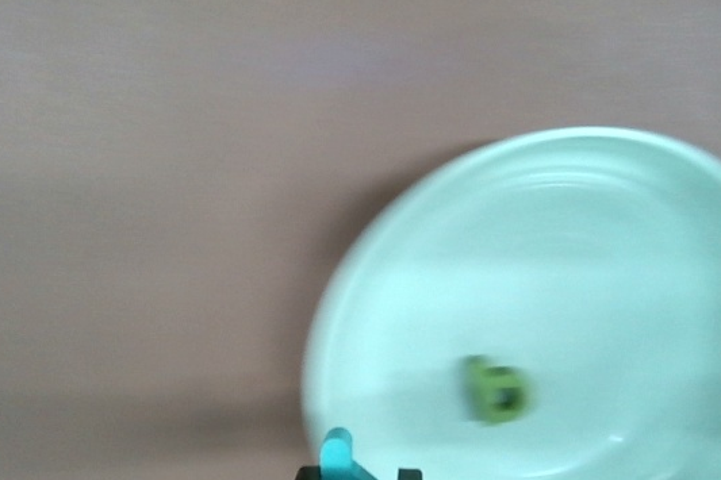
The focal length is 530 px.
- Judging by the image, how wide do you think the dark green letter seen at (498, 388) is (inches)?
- 1.0 in
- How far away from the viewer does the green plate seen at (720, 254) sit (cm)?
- 21.0 cm
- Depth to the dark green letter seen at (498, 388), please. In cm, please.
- 22.6 cm
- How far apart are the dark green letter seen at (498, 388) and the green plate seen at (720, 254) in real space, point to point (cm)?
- 10.5 cm
